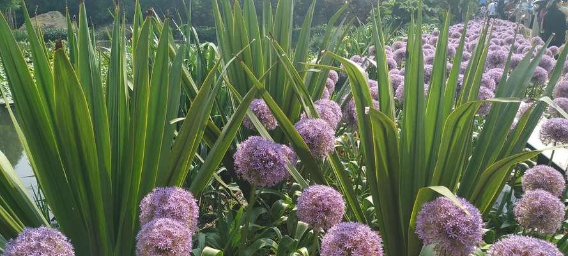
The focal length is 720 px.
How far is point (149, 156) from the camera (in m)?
1.65
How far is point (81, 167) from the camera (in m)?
1.54
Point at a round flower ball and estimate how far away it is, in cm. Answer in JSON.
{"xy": [262, 161], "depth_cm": 147.4}
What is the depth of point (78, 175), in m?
1.55
